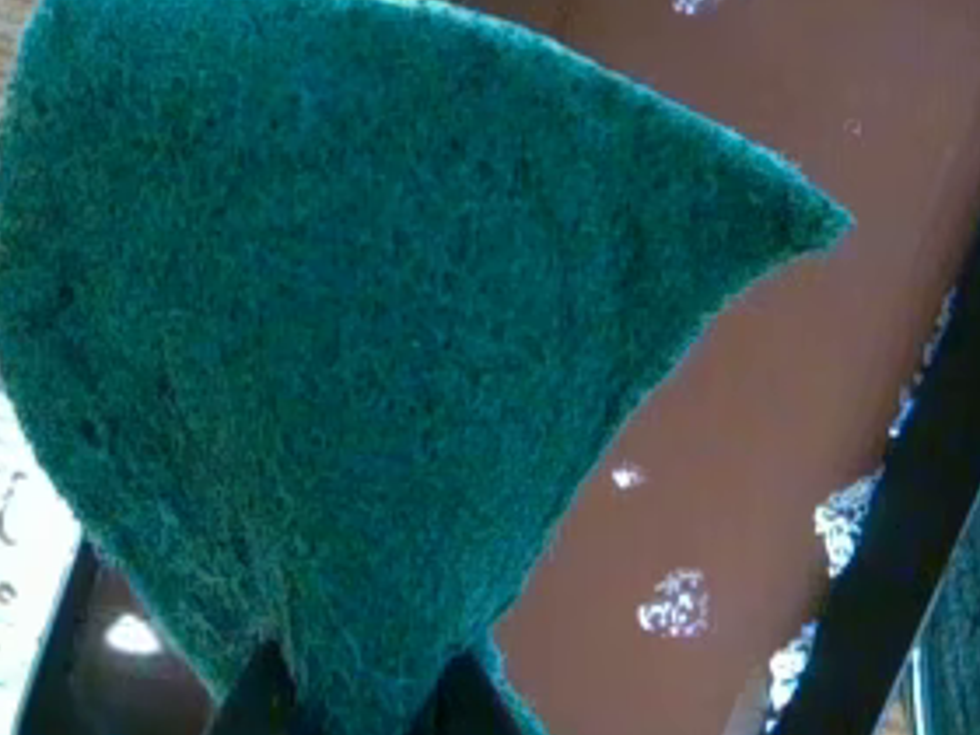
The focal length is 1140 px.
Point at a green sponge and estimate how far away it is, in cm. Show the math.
Position in the image: (372, 246)
Endpoints: (33, 26), (573, 487)
Apparent size = sqrt((573 - 33)^2 + (487 - 26)^2) = 710 px
Real size: about 5.8 cm
Distance from the camera = focal length * real size / apparent size = 1140 * 5.8 / 710 = 9.3 cm
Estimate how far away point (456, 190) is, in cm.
8.7
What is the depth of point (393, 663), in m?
0.08
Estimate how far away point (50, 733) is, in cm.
26.6
